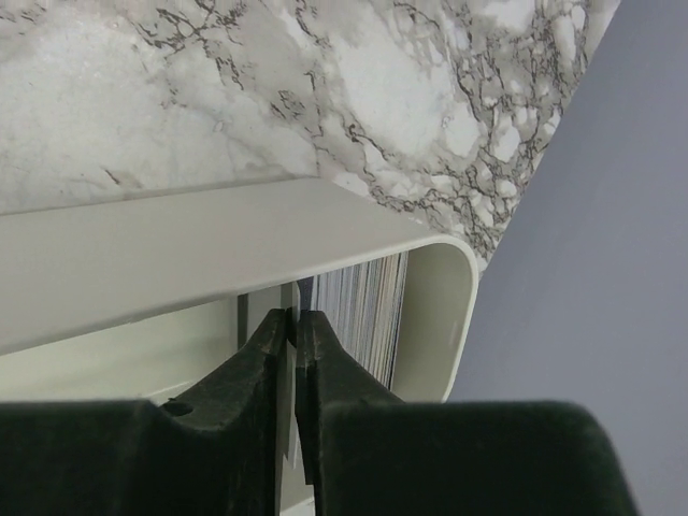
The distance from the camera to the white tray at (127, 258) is 0.13 m.
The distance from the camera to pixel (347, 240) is 0.15 m.
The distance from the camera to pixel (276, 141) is 0.19 m.
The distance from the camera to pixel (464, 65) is 0.24 m.
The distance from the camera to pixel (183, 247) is 0.14 m.
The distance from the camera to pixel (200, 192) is 0.18 m.
